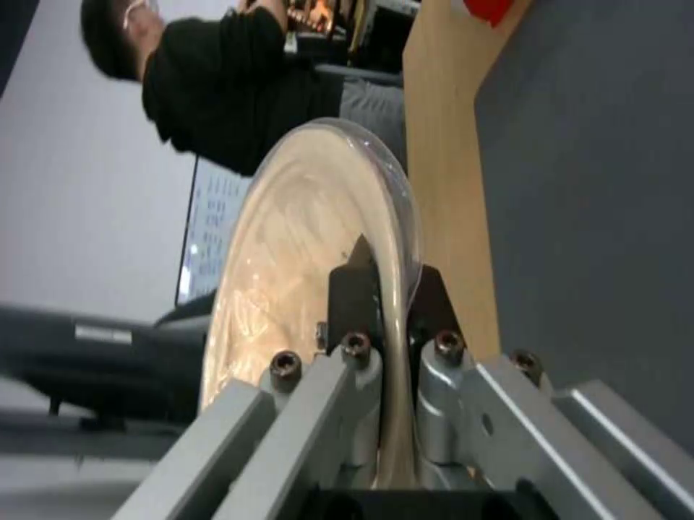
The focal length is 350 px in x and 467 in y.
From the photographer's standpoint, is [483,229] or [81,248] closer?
[483,229]

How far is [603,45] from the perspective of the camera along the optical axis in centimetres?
34.4

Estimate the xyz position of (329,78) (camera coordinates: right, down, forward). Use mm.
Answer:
(-53, -428, 1093)

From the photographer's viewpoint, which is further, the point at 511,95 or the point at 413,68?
the point at 413,68

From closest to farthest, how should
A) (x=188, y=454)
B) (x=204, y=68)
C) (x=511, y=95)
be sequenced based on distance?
(x=188, y=454)
(x=511, y=95)
(x=204, y=68)

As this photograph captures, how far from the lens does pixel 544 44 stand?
1.385 feet

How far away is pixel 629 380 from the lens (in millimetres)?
292

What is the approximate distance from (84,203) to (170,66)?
1962mm

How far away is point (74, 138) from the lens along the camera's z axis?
2575 millimetres

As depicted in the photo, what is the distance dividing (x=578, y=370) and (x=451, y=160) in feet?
1.23

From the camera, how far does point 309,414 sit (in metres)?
0.08

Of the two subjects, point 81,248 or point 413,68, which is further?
point 81,248

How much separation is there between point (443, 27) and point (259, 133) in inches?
25.50

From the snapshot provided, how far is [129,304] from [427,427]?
2.80 meters

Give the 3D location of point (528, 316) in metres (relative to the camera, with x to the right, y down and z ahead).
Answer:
(0.216, 0.049, 0.417)

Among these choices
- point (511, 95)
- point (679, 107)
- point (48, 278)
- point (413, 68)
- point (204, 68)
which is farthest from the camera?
point (48, 278)

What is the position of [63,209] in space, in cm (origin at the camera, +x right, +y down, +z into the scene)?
(-200.1, -27.5, 246.1)

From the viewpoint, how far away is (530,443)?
0.07 m

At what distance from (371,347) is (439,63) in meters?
0.72

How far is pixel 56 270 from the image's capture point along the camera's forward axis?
7.835 feet

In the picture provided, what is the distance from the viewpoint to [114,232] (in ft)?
8.15

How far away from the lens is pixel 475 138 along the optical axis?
567mm

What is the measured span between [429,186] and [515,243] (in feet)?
0.96
